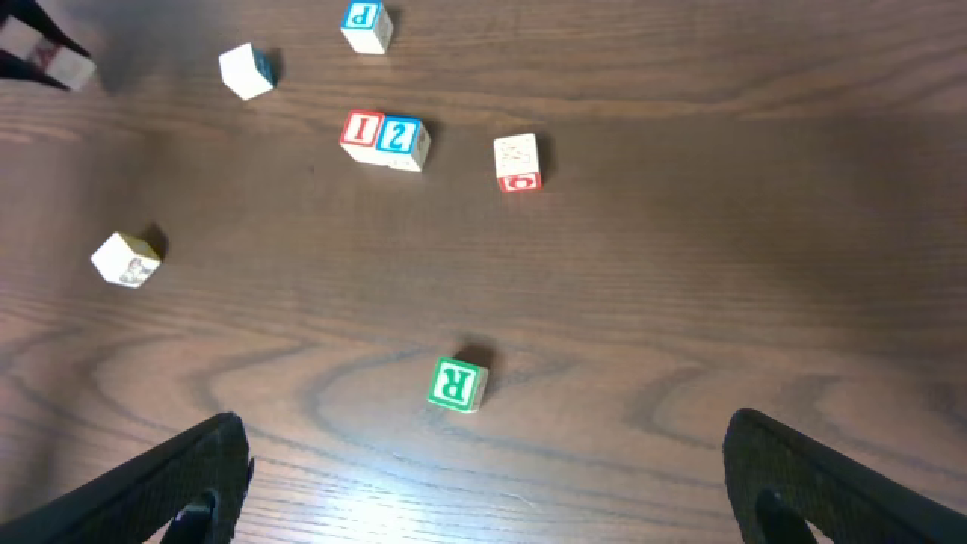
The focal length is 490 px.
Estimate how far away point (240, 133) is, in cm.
43.7
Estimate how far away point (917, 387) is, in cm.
29.0
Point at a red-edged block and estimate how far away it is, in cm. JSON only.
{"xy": [364, 121], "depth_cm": 37.6}
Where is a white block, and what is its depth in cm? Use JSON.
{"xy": [126, 259], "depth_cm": 38.9}
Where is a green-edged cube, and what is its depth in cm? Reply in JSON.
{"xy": [458, 384], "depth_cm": 31.3}
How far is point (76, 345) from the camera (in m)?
0.41
